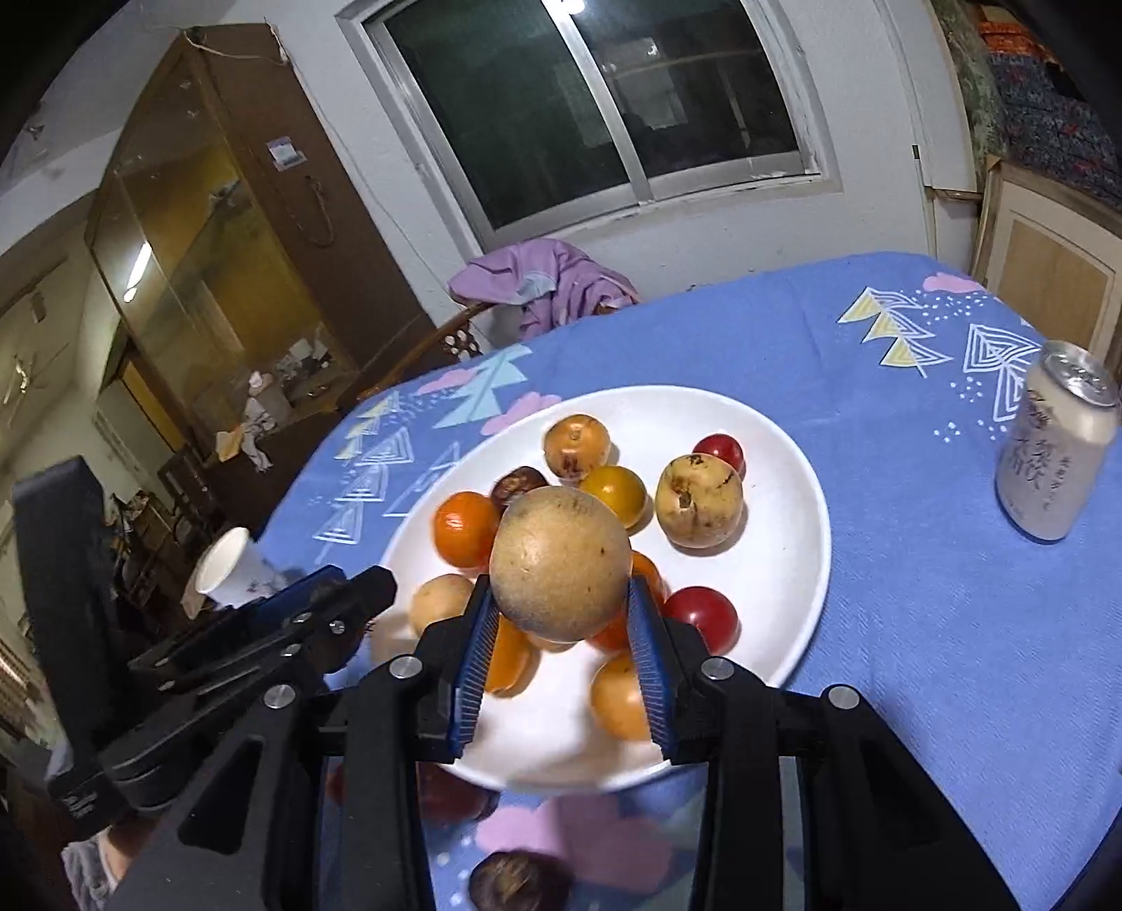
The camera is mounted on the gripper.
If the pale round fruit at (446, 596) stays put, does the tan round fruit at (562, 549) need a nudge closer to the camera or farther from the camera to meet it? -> Farther
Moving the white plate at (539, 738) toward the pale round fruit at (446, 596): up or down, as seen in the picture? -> Up
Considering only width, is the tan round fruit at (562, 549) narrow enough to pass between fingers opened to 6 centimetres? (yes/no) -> Yes
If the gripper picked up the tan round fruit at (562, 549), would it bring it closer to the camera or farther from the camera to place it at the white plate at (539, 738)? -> Farther
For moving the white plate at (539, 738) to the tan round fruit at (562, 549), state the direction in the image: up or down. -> Up
